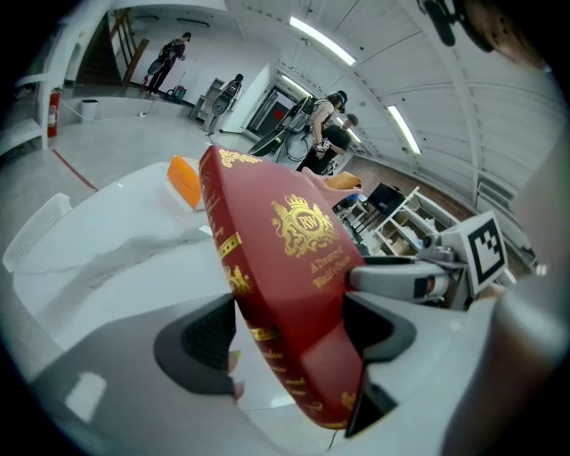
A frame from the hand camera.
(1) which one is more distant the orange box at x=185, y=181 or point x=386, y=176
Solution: point x=386, y=176
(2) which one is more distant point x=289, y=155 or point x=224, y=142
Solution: point x=224, y=142
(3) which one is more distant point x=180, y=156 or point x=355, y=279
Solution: point x=180, y=156
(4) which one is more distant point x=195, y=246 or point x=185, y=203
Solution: point x=185, y=203
